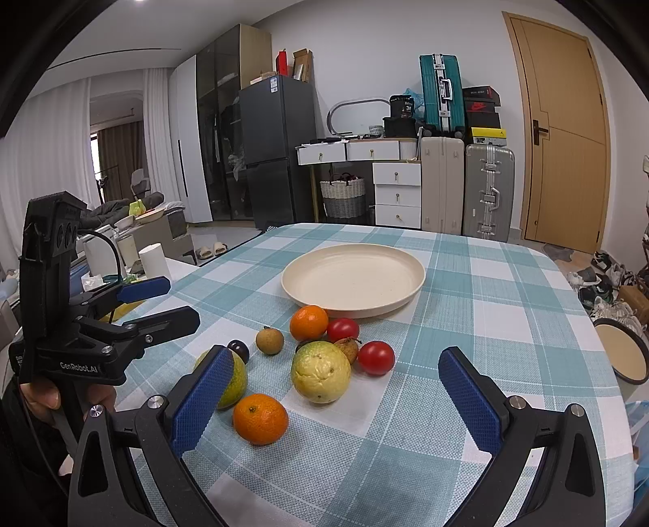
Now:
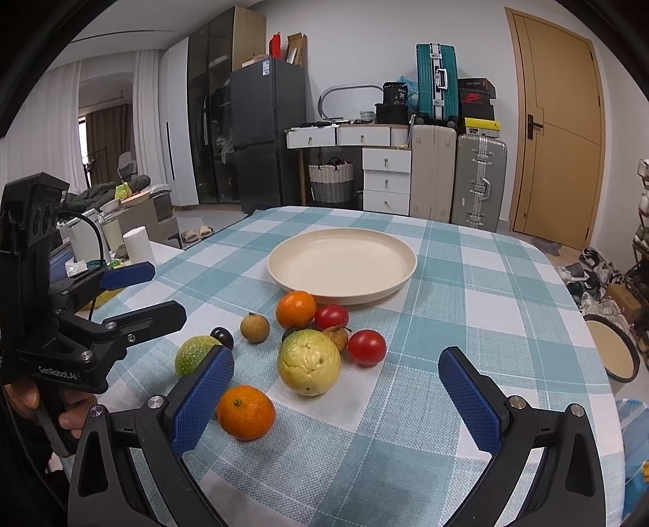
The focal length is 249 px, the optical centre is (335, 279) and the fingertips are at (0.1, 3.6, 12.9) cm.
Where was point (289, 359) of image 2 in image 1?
[302, 369]
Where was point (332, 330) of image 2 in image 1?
[343, 342]
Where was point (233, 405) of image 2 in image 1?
[248, 412]
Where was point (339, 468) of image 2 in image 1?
[348, 471]
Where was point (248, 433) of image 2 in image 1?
[262, 438]
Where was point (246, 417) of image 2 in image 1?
[260, 422]
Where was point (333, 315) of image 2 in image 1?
[344, 327]
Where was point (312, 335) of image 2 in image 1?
[323, 346]
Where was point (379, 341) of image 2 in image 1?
[388, 352]
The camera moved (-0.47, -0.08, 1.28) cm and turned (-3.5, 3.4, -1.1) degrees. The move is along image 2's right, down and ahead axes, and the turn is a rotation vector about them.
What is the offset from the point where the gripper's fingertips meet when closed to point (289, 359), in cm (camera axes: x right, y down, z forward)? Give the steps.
Match in image 1: (302, 369)
Lens distortion: small
With the camera's turn undone = (302, 369) rotated by (3.5, -3.4, 1.1) degrees = (286, 352)
Disparity in y = 352 - 359 = -7 px, too small to triangulate
Depth ≈ 17.3 cm
Right of the camera ≈ -3.3 cm
Down from the camera ≈ 5.9 cm
Offset = (right, down, depth) - fingertips = (-3.3, 5.9, 17.3) - (0.1, 3.6, 12.9) = (-3.4, 2.3, 4.4) cm
Would closing now pinch that exact spot? no
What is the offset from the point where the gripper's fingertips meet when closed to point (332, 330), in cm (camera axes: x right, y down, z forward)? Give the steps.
Match in image 1: (343, 342)
Lens distortion: small
With the camera's turn undone = (343, 342) rotated by (3.5, -3.4, 1.1) degrees = (327, 326)
Disparity in x = 327 - 332 = -5 px, too small to triangulate
Depth ≈ 22.6 cm
Right of the camera ≈ -0.2 cm
Down from the camera ≈ 4.8 cm
Offset = (right, down, depth) - fingertips = (-0.2, 4.8, 22.6) - (0.1, 3.6, 12.9) = (-0.3, 1.2, 9.7) cm
Would closing now pinch that exact spot? no
